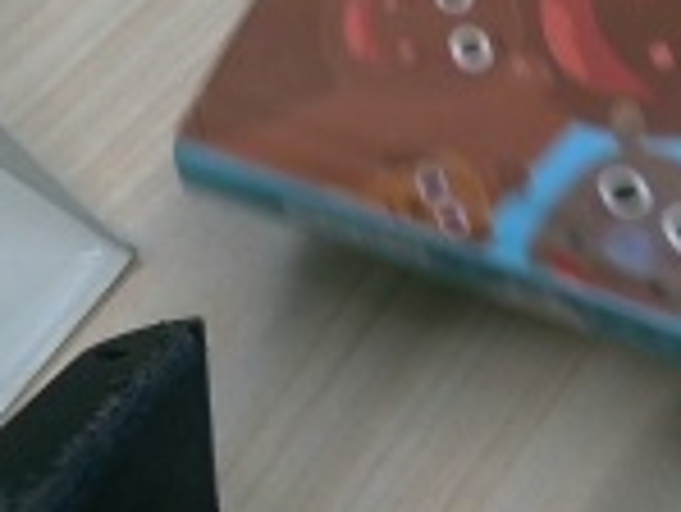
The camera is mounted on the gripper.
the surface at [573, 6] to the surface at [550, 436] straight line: 6.4 cm
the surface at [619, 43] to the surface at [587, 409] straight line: 5.6 cm
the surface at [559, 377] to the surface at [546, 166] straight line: 4.0 cm
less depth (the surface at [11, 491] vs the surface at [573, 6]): the surface at [11, 491]
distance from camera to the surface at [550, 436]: 14.9 cm
